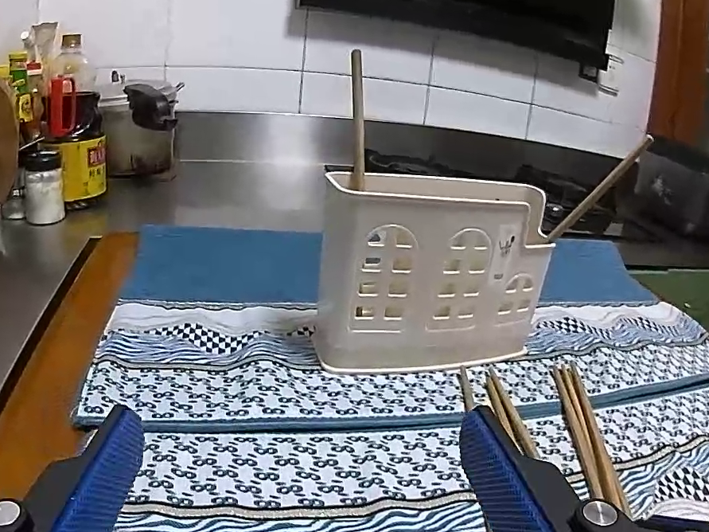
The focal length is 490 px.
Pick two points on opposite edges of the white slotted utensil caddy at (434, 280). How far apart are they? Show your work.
True size ≈ 15.6 cm
Endpoints: (428, 369), (442, 177)
Apparent size = √((442 − 428)² + (369 − 177)²) = 193 px
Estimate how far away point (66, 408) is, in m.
0.314
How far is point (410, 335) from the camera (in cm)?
37.1
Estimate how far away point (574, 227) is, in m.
0.931
